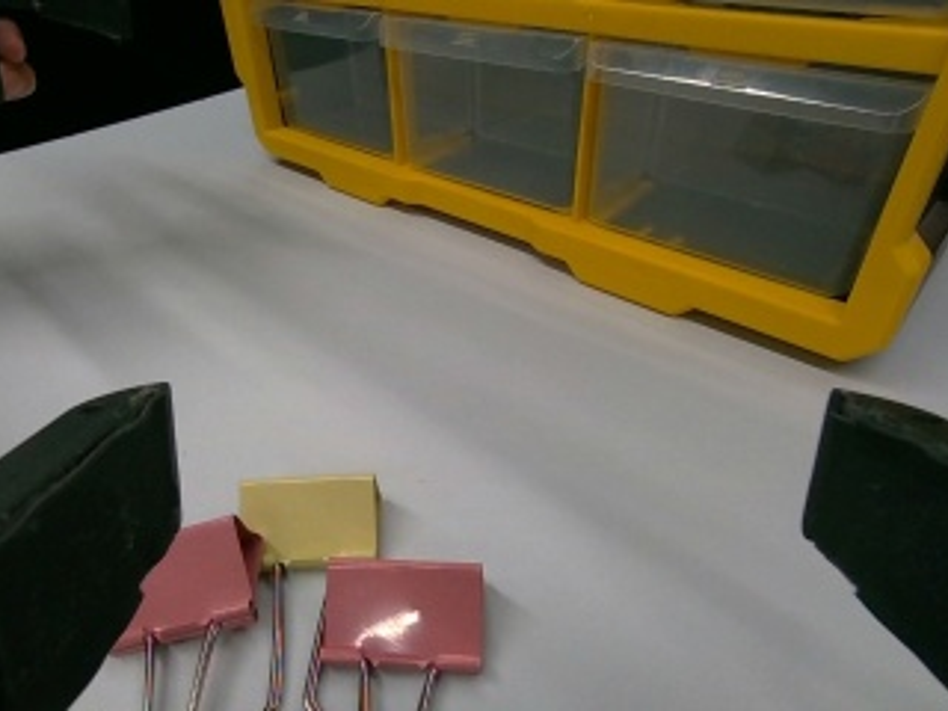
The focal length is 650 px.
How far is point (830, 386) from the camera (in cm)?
24.0
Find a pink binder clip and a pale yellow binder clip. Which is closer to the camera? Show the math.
Pink binder clip: pixel (401, 608), depth ≈ 16.8 cm
Pale yellow binder clip: pixel (309, 513), depth ≈ 19.2 cm
Comparison: 16.8 < 19.2
Closer to the camera: pink binder clip
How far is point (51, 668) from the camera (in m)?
0.063
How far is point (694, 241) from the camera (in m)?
0.272
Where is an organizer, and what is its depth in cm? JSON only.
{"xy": [703, 140], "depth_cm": 25.0}
